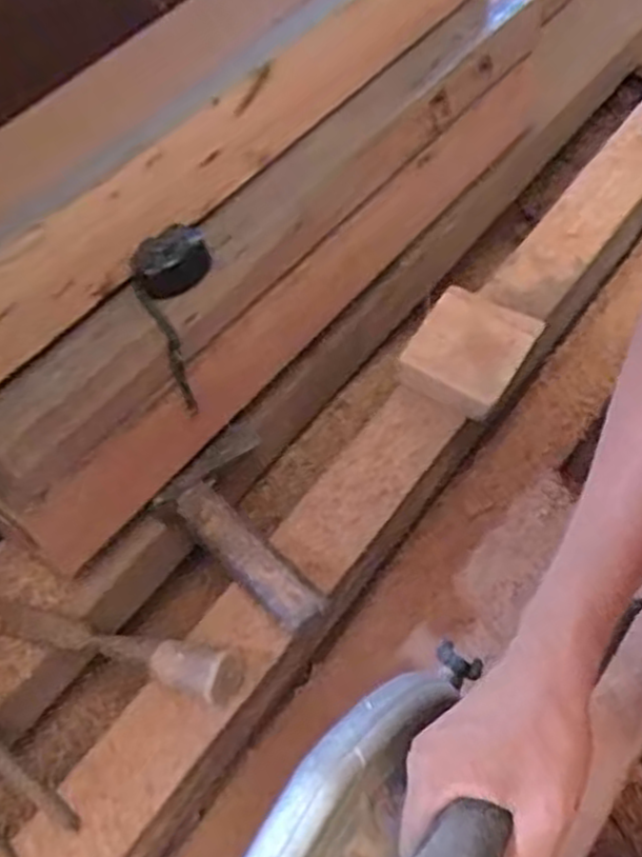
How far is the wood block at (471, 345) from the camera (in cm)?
77.1
